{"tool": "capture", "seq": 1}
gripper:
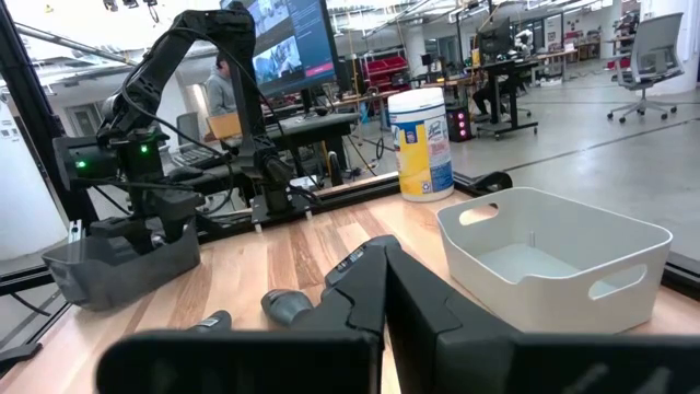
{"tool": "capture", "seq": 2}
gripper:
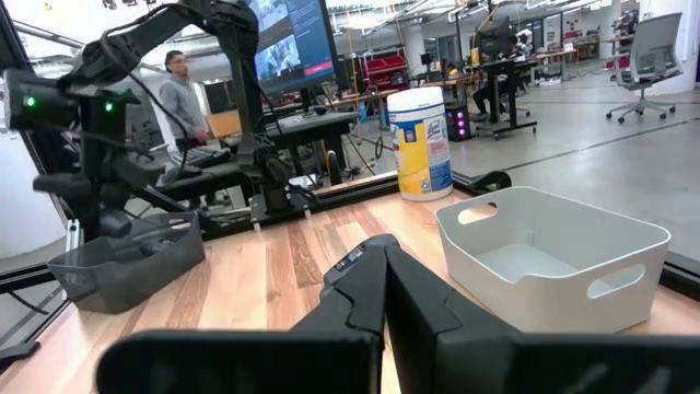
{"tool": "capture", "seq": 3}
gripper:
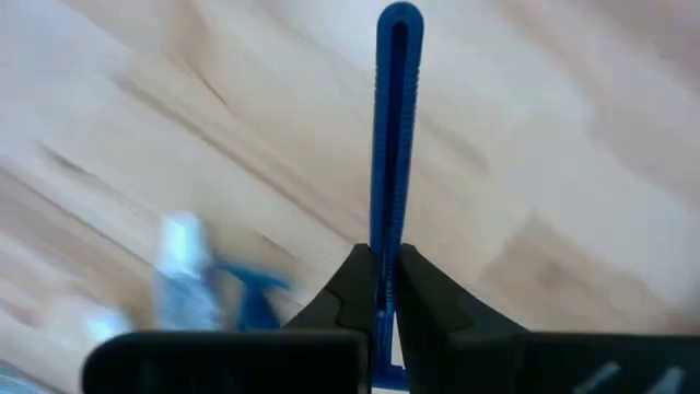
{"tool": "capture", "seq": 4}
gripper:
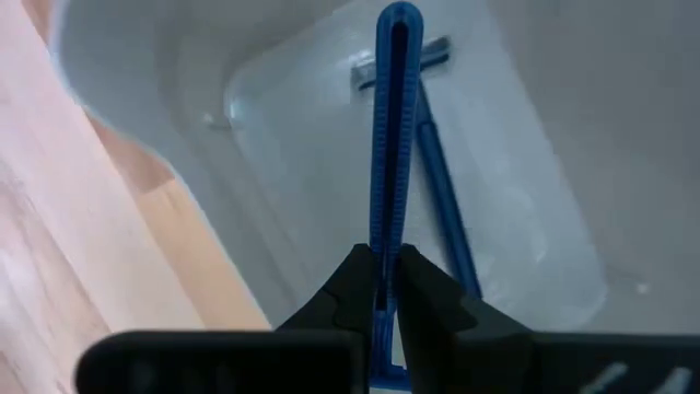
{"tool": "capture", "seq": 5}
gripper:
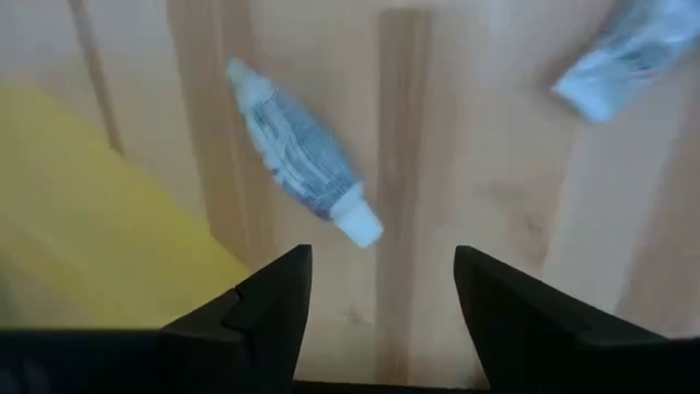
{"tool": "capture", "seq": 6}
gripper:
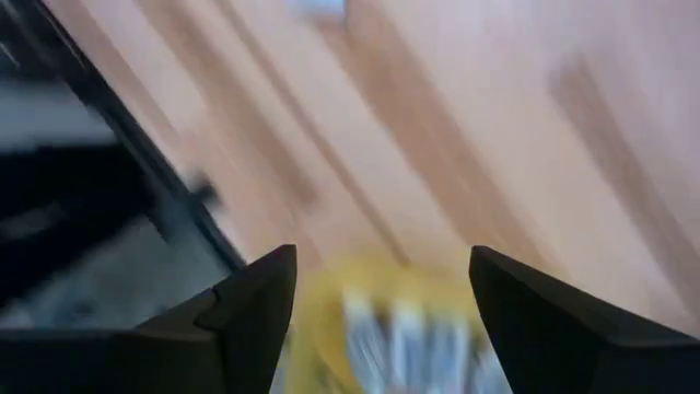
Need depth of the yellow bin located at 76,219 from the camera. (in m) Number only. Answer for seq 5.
0.19

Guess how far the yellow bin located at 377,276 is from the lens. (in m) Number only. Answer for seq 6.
0.25

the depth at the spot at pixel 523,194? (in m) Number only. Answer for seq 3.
0.18

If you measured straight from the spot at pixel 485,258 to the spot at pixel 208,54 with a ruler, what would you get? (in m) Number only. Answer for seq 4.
0.15

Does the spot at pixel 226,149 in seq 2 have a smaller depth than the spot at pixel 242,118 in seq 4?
No

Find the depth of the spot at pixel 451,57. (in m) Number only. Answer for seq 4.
0.16

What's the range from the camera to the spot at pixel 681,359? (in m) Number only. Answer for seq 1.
0.03

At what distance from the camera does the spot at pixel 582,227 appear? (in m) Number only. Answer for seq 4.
0.17

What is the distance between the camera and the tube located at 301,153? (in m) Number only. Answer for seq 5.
0.16

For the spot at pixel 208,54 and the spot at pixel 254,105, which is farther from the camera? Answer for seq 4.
spot at pixel 254,105

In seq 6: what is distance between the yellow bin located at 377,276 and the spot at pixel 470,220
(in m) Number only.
0.07

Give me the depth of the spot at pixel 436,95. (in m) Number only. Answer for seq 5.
0.16

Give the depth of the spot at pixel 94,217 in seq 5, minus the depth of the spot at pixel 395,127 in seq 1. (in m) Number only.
-0.48

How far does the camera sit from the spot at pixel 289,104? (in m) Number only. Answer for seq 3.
0.18

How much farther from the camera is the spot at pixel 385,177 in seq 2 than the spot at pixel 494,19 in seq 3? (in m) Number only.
0.65

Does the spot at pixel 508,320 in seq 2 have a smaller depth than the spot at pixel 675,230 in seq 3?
No

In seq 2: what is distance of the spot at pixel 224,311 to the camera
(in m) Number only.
0.46

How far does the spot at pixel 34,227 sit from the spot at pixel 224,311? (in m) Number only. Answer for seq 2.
3.76

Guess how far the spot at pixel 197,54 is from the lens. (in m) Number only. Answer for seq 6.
0.23

